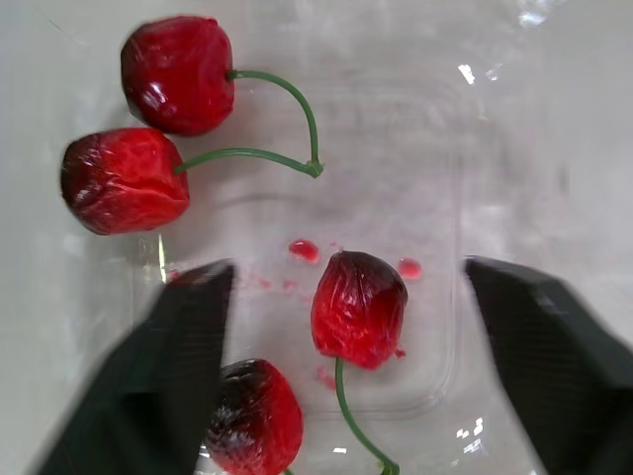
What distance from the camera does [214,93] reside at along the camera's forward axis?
0.362 ft

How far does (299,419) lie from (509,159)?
4.01 inches

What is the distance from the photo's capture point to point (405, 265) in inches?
4.82

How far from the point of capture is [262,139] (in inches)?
4.79

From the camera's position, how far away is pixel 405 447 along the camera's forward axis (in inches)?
4.61

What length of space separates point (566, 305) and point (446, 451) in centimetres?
7.0

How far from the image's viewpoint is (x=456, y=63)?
0.122m

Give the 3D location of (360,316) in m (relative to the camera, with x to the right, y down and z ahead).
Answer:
(0.012, 0.021, 0.105)

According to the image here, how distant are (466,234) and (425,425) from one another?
6.0cm

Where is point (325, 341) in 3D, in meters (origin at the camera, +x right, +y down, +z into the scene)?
(0.003, 0.029, 0.109)

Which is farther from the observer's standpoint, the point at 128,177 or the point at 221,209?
the point at 221,209

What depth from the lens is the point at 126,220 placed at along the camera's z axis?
0.348 ft

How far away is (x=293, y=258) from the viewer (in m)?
0.122

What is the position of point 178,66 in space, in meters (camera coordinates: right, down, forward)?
(-0.037, -0.046, 0.102)

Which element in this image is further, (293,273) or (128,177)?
(293,273)

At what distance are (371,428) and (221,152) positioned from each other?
3.79 inches

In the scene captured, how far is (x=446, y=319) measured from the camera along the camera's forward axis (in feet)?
0.392

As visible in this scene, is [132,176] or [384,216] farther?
[384,216]

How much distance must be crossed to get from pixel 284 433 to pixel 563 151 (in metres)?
0.118

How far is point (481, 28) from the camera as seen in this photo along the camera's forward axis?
121mm

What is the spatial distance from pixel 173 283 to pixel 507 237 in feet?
0.326
